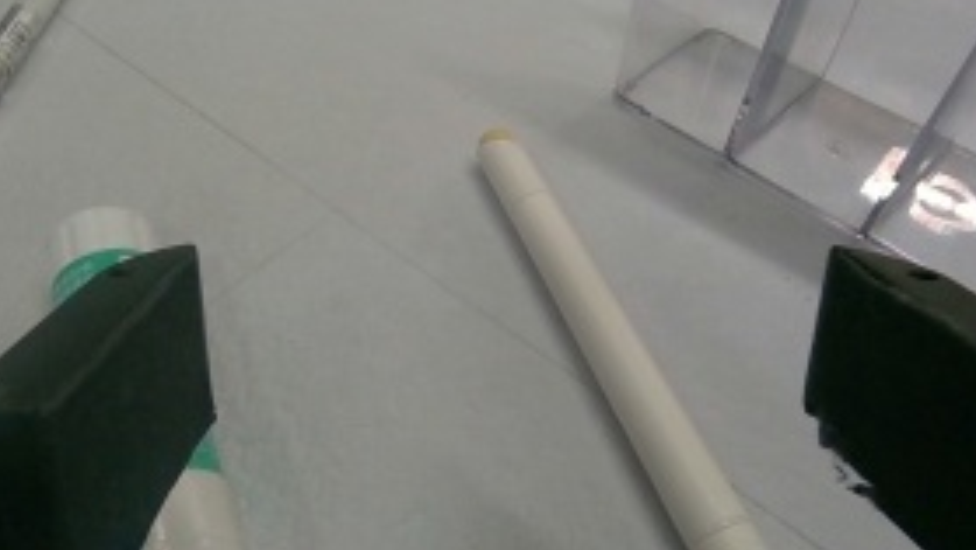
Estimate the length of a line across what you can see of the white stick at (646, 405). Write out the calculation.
Actual size ≈ 1.2 cm
Endpoints: (619, 422), (670, 391)
Apparent size = √((670 - 619)² + (422 - 391)²) = 60 px
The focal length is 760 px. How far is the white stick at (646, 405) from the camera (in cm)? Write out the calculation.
Distance from the camera = focal length × actual size / apparent size = 760 × 1.2 / 60 = 15.2 cm
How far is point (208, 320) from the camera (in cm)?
18.4
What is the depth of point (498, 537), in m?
0.15
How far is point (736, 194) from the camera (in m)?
0.21
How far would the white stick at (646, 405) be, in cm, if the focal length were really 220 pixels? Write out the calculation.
Distance from the camera = focal length × actual size / apparent size = 220 × 1.2 / 60 = 4.4 cm
